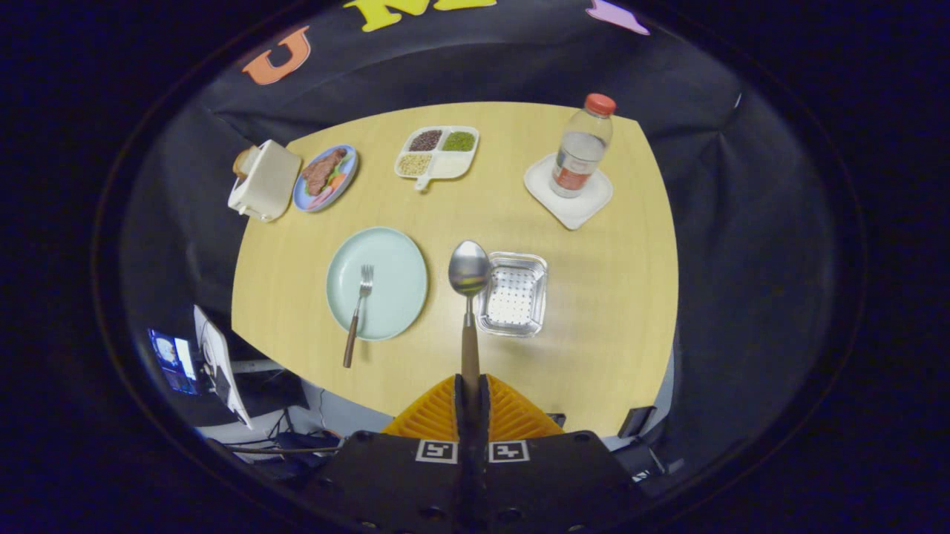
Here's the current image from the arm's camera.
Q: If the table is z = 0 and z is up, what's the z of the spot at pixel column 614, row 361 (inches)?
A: 0.0 inches
